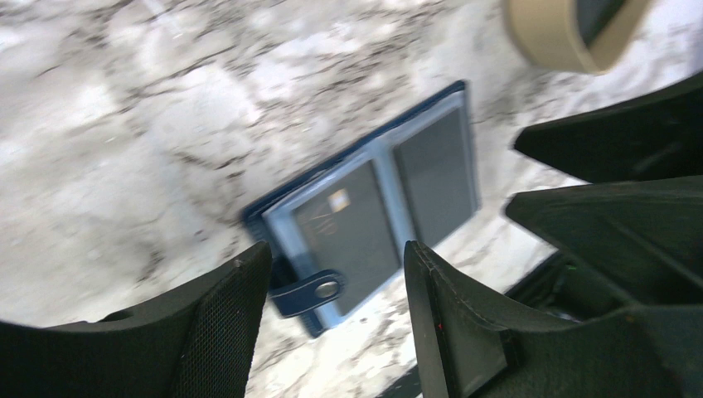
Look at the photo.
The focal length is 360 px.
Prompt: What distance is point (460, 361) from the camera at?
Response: 2.9 inches.

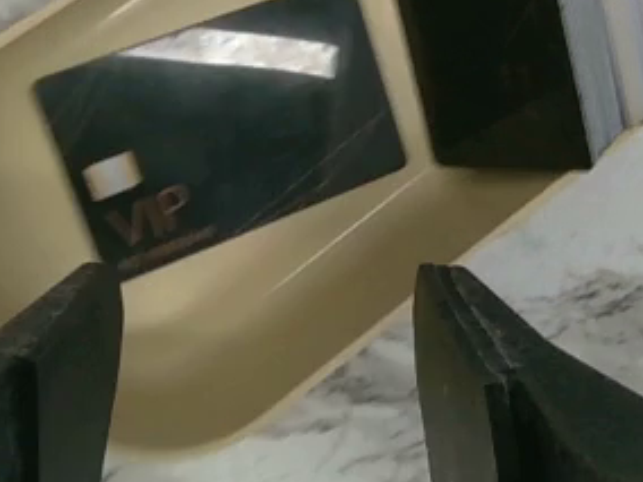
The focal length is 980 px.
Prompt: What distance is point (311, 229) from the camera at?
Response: 10.3 inches.

